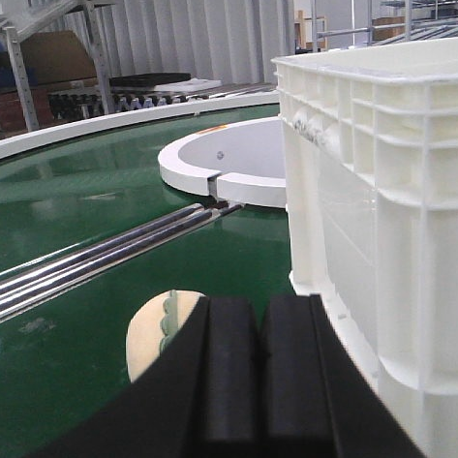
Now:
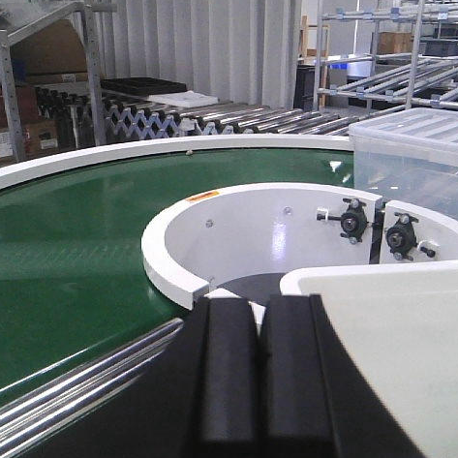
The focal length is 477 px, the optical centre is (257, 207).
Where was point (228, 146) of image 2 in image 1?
[233, 106]
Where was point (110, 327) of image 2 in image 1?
[136, 214]
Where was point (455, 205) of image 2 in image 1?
hidden
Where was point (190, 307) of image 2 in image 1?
[205, 192]
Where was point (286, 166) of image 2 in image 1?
hidden
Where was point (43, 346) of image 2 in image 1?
[77, 228]
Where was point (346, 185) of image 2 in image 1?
hidden
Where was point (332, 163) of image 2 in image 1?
hidden
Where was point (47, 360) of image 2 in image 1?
[83, 235]
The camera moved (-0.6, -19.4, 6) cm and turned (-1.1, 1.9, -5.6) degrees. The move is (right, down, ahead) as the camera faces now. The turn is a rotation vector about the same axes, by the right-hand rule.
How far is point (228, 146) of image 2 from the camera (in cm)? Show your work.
Match in image 1: (233, 106)
Lens distortion: small
With the camera's turn undone = (233, 106) rotated by (1.1, -1.9, 5.6) degrees = (227, 94)
Shift in y = 94 - 146 = -52 px
Pixels from centre = 94 - 207 = -113 px
Depth = (focal length * move down - pixels from centre * move ahead) / shift = (477 * (-19.4) - (-113) * 6) / (-52) = (-9253.8 - (-678)) / (-52) = -8575.8 / (-52) = 164.9 cm
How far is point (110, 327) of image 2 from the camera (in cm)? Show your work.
Match in image 1: (136, 214)
Lens distortion: small
With the camera's turn undone = (136, 214) rotated by (1.1, -1.9, 5.6) degrees = (119, 192)
Shift in y = 192 - 327 = -135 px
Pixels from centre = 192 - 207 = -15 px
Depth = (focal length * move down - pixels from centre * move ahead) / shift = (477 * (-19.4) - (-15) * 6) / (-135) = (-9253.8 - (-90)) / (-135) = -9163.8 / (-135) = 67.9 cm
